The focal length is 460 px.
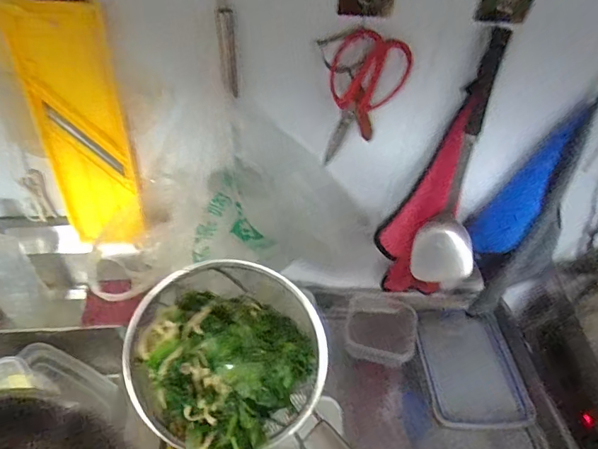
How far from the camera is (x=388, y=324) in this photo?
36.07 inches

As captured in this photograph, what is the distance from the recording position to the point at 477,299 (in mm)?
907

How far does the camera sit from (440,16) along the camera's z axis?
20.50 inches

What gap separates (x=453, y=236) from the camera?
0.68 m

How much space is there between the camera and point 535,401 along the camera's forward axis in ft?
2.77

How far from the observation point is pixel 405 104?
63.8 cm

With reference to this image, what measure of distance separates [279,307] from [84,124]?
339 mm

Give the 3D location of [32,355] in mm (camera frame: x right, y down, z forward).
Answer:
(-461, 225, 788)

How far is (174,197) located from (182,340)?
0.25m

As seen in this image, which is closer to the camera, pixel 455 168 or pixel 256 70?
pixel 256 70

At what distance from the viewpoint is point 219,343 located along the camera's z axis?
484mm

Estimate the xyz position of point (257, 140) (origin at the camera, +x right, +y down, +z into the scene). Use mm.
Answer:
(-54, -110, 601)

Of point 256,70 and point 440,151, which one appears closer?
point 256,70

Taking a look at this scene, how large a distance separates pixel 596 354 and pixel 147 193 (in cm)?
80.7

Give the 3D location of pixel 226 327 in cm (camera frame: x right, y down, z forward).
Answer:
(-7.7, 11.0, 48.7)

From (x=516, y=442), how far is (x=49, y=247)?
2.850ft

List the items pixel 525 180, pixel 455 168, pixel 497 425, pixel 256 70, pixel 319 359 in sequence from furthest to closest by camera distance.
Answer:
pixel 497 425 > pixel 525 180 > pixel 455 168 > pixel 256 70 > pixel 319 359

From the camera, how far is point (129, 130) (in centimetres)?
61.4

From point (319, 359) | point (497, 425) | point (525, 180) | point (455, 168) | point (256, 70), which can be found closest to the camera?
point (319, 359)

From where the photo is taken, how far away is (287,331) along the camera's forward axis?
1.606 feet

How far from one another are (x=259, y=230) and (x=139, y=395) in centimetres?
28.4

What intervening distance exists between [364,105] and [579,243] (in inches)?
22.77

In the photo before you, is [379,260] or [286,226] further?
[379,260]
